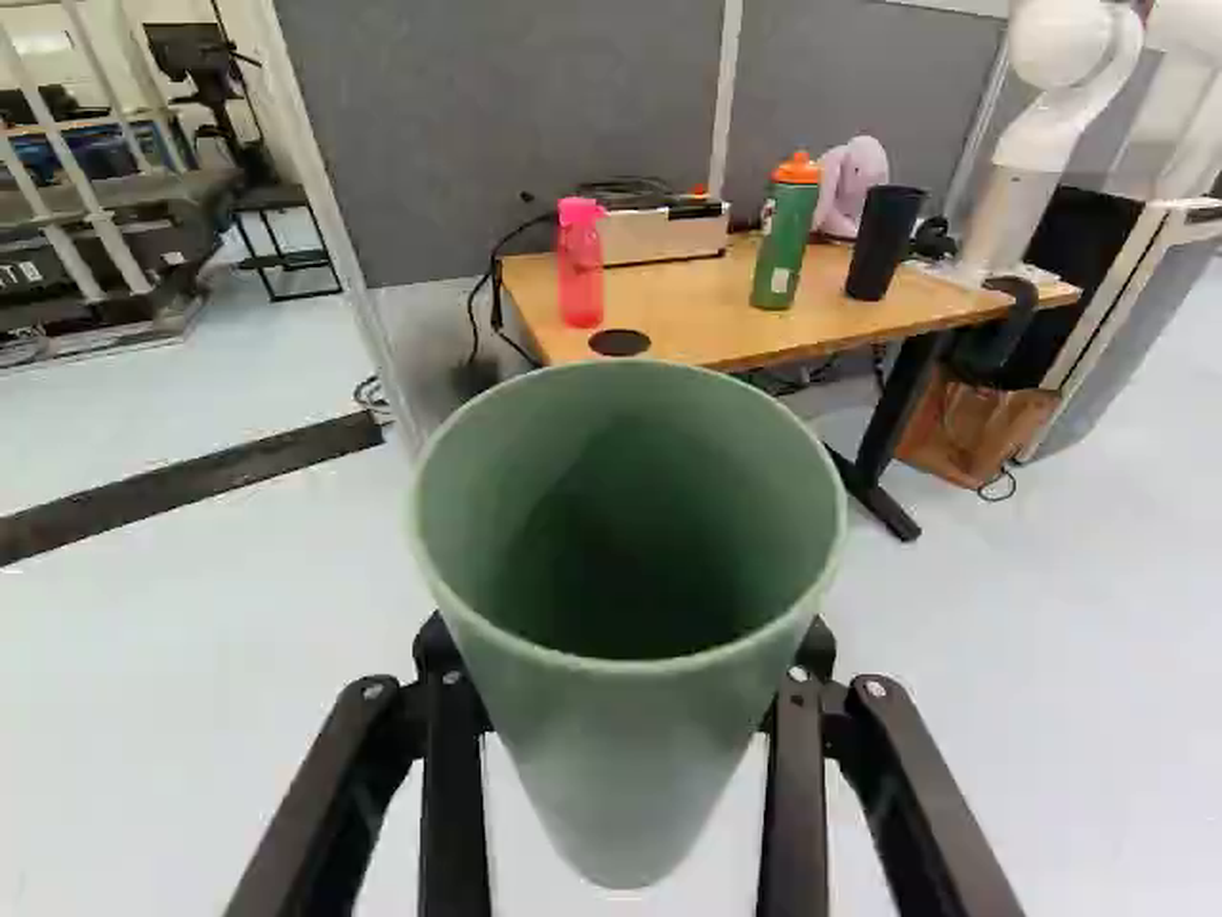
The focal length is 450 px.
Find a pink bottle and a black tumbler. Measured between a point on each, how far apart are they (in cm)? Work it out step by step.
Pink bottle: pixel (579, 249), depth ≈ 65.5 cm
Black tumbler: pixel (892, 205), depth ≈ 72.2 cm
Offset across the image ≈ 50.6 cm
Depth offset = 72.2 - 65.5 = 6.7 cm
Distance = sqrt(offset across the image^2 + depth offset^2) = sqrt(50.6^2 + 6.7^2) = 51.0 cm
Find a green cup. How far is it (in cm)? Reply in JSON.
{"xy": [631, 520], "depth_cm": 14.1}
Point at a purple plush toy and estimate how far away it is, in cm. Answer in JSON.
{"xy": [854, 167], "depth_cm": 99.4}
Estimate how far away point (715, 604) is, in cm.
14.9
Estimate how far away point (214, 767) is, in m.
0.878
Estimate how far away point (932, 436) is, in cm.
152.4
